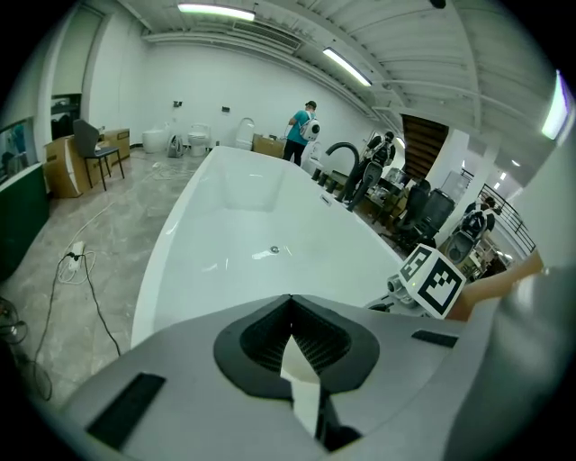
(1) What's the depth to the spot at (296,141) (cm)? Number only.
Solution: 237.4
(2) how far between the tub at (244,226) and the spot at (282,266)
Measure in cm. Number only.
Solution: 41.9
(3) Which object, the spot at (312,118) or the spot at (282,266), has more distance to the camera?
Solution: spot at (312,118)
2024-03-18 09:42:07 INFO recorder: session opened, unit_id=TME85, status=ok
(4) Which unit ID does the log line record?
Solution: TME85
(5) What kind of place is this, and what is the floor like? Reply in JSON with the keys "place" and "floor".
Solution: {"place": "large indoor room with white walls", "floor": "grey and shiny"}
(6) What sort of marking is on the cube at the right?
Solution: It has black and white square patterns that look like fiducial markers.
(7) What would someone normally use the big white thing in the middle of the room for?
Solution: It is a bathtub, normally used for bathing in.
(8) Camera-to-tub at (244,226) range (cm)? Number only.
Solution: 98.4
